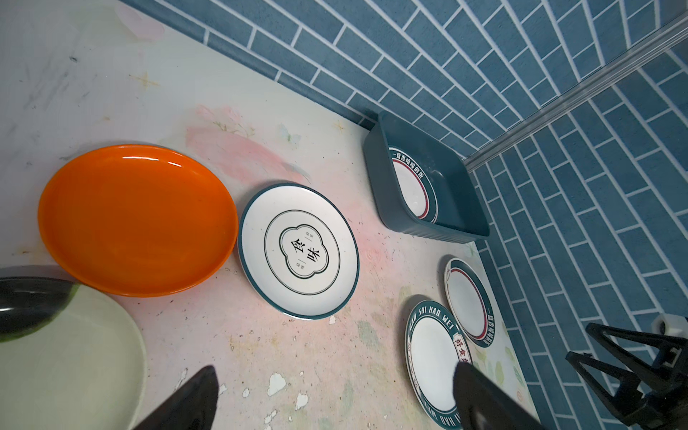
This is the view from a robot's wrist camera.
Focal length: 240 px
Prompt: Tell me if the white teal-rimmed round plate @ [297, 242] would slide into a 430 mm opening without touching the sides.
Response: yep

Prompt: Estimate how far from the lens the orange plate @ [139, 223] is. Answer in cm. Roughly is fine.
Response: 24 cm

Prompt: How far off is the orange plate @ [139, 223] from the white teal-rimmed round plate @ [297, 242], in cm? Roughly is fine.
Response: 17 cm

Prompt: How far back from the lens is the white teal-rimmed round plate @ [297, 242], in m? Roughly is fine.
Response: 0.33 m

